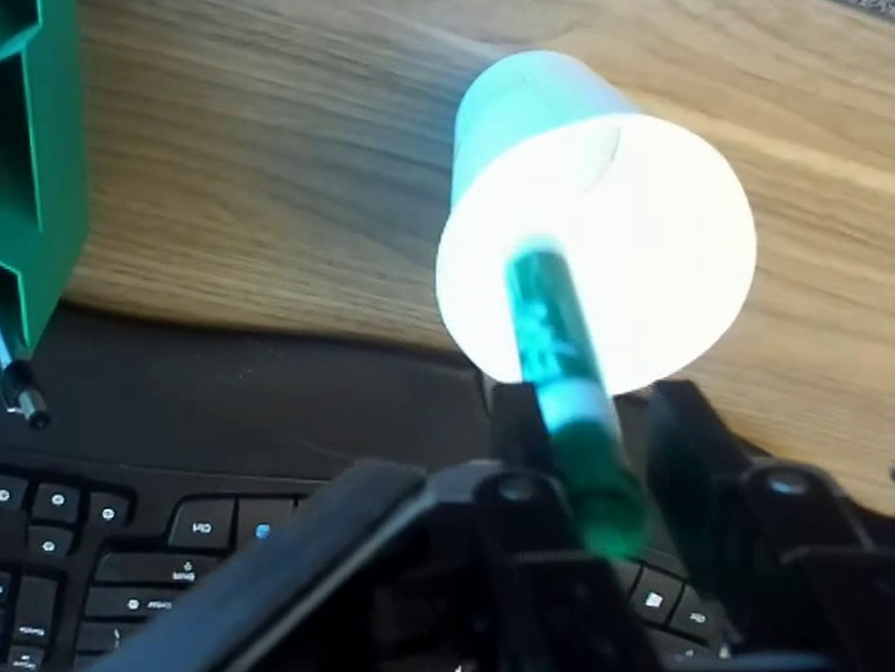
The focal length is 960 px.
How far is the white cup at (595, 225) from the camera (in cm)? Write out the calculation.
Real span ~ 8.5 cm
Edges: (451, 206), (754, 247)
Span in pixels = sqrt((754 - 451)**2 + (247 - 206)**2) = 306 px
Depth = focal length * real span / span in pixels = 960 * 8.5 / 306 = 26.7 cm
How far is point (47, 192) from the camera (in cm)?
29.4
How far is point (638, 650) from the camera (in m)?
0.09
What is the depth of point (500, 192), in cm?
25.2
